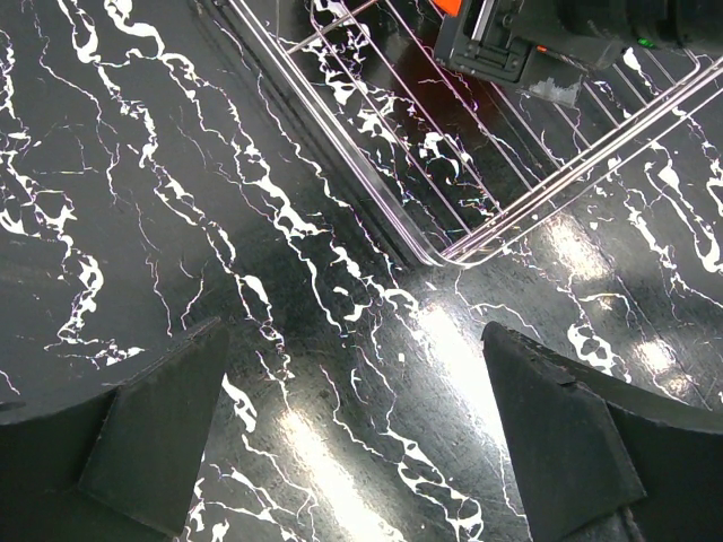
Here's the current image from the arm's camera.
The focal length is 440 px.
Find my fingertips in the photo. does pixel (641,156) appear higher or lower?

In the photo, pixel (641,156) appears higher than the fingertips.

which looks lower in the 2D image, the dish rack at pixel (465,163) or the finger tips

The finger tips are lower in the 2D image.

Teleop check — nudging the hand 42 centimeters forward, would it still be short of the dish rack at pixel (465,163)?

No.

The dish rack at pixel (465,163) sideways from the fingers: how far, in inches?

Laterally, the dish rack at pixel (465,163) lies away from the gripper tips by 3.3 inches right.

